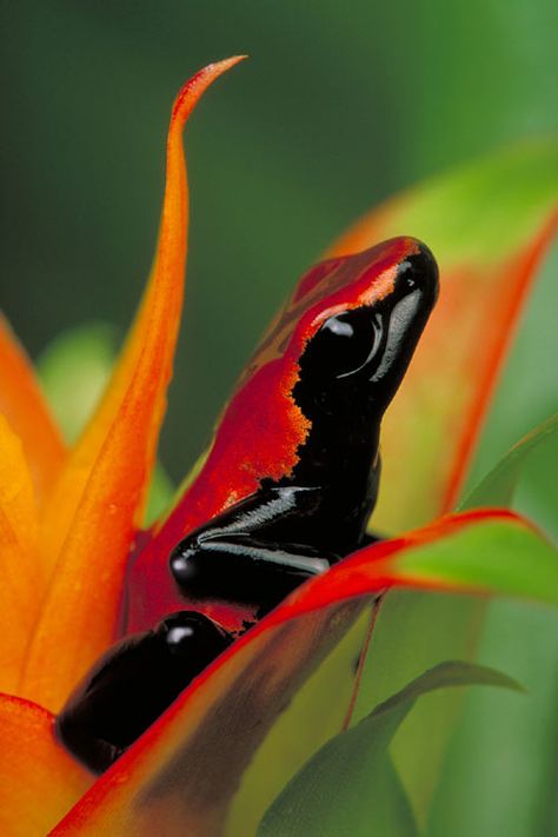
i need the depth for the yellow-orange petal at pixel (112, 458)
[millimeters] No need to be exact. 103 millimeters
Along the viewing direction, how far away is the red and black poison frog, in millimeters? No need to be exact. 109 millimeters
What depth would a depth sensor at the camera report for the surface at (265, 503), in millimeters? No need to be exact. 108 millimeters
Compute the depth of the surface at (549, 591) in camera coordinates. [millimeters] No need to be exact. 81 millimeters
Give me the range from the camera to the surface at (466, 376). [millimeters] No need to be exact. 122 millimeters
